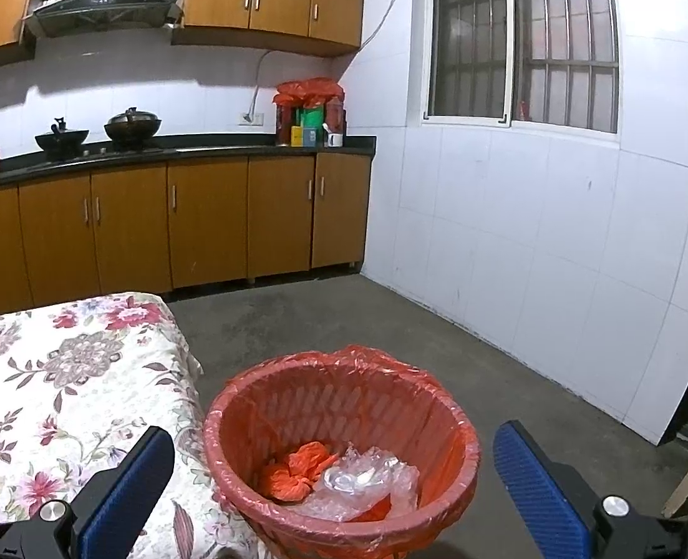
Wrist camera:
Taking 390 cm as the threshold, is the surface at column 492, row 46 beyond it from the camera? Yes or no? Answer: No.
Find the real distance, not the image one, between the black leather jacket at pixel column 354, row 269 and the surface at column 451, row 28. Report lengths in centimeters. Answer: Not in frame.
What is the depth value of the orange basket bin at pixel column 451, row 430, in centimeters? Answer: 39
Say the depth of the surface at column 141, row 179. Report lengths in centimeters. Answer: 159
